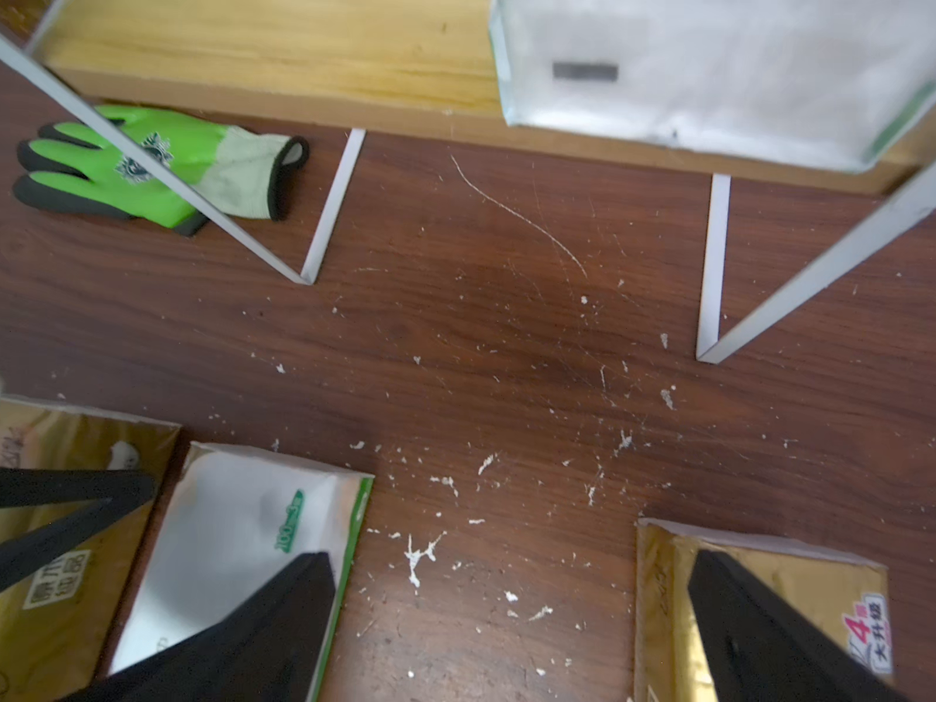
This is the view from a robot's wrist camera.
Gripper needs to go left or right to reach the green glove?
left
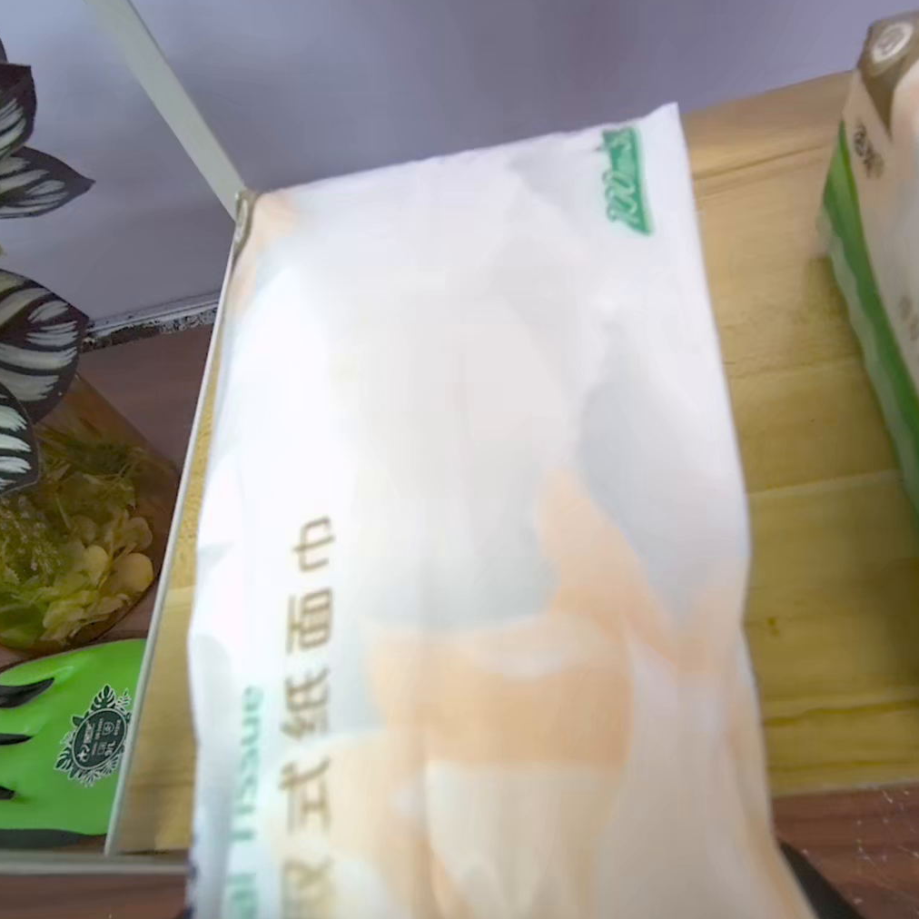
Gripper needs to go left or right to reach the green glove at column 22, row 766?
left
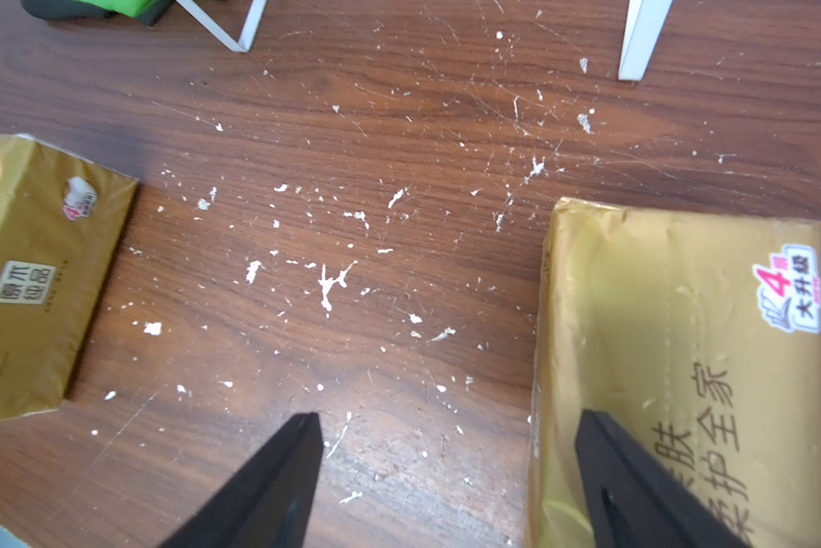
Gripper needs to go left or right to reach the gold tissue box at column 17, row 210?
left
